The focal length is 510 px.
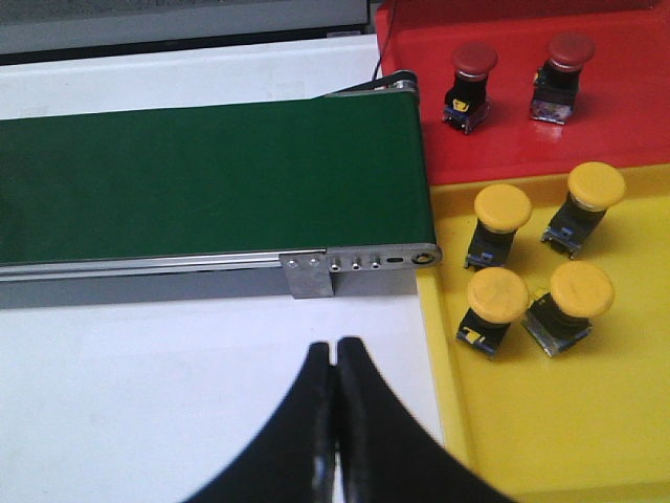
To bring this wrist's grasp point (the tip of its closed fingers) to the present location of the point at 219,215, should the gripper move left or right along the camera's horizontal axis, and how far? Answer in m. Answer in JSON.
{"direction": "left", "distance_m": 0.086}

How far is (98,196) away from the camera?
401 mm

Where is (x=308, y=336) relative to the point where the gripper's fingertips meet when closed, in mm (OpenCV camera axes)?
(-21, 44, 286)

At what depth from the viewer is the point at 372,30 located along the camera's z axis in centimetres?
58.8

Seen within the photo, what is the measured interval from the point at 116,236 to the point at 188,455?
165mm

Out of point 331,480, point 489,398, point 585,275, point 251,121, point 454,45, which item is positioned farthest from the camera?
point 454,45

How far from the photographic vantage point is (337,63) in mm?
565

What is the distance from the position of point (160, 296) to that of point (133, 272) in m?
0.060

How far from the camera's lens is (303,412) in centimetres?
8.2

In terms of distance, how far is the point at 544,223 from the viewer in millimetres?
433

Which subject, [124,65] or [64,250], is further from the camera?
[124,65]

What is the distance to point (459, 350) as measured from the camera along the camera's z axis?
1.254 feet

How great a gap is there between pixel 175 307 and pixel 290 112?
0.188 meters

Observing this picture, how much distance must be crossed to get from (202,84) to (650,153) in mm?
436

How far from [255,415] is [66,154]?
261mm

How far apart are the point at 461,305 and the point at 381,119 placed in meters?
0.161

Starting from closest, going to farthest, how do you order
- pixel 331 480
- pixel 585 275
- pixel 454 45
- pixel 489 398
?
pixel 331 480, pixel 585 275, pixel 489 398, pixel 454 45

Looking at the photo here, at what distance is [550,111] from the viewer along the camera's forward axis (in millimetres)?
480

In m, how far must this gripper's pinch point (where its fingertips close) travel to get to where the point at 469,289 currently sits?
0.228

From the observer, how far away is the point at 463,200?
435 mm

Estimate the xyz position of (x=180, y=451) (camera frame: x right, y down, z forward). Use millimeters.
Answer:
(-107, 150, 368)

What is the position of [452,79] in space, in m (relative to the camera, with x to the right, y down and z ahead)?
(0.125, -0.165, 0.532)

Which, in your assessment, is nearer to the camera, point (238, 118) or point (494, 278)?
point (494, 278)

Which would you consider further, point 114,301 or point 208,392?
point 114,301

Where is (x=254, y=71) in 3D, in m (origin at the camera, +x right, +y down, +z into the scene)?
(-0.084, -0.184, 0.569)

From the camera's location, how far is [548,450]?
0.344m

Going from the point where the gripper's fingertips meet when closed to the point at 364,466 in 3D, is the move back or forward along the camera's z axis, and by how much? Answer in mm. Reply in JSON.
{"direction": "back", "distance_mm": 48}
